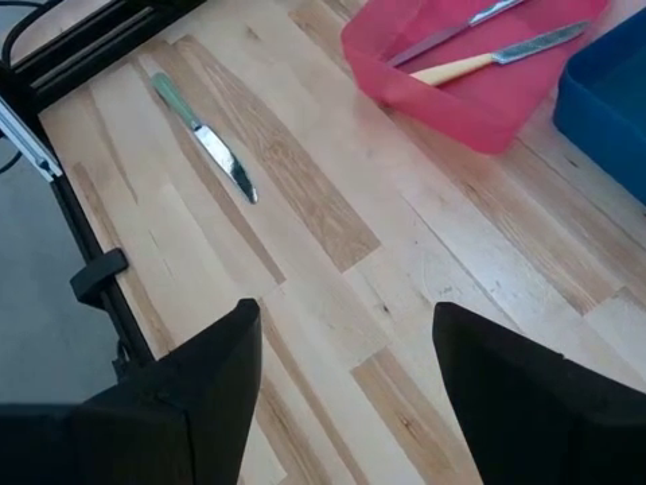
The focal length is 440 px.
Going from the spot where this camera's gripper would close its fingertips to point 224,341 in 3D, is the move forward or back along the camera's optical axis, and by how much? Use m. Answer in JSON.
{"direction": "back", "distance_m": 0.030}

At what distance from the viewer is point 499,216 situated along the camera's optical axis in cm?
39.3

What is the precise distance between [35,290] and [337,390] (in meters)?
1.551

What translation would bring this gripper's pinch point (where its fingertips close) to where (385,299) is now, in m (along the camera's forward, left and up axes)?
(0.276, -0.047, -0.031)

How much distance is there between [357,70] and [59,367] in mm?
1434

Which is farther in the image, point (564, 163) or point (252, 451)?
point (564, 163)

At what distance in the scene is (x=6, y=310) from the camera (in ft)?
4.954

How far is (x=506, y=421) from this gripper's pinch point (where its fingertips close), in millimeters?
43

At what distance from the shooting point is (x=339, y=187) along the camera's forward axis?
1.421 feet

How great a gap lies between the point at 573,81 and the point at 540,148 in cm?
7.3

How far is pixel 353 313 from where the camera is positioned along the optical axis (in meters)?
0.386

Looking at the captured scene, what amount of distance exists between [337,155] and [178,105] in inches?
8.05

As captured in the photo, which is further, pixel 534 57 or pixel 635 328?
pixel 534 57

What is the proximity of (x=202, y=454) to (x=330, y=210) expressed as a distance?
369 millimetres

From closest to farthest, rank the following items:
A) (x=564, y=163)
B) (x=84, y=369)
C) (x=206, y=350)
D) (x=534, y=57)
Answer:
(x=206, y=350), (x=564, y=163), (x=534, y=57), (x=84, y=369)

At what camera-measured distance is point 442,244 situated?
1.291 ft

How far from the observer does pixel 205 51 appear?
534 millimetres

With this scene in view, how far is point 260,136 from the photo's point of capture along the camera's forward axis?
0.473 meters

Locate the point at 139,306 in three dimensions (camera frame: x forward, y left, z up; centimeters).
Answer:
(42.7, 18.3, -6.3)

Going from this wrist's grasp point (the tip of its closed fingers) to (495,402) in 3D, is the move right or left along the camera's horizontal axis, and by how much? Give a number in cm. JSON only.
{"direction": "right", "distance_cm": 2.3}

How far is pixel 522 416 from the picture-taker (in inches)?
2.78

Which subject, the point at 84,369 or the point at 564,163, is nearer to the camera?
the point at 564,163

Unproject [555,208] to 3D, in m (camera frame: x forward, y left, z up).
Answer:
(0.387, -0.204, 0.030)

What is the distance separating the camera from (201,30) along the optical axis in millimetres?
548

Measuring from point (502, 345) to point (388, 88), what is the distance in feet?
1.258

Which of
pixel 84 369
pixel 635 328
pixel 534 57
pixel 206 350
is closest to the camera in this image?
pixel 206 350

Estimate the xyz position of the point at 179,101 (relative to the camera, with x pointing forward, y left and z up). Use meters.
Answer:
(0.506, 0.168, 0.165)
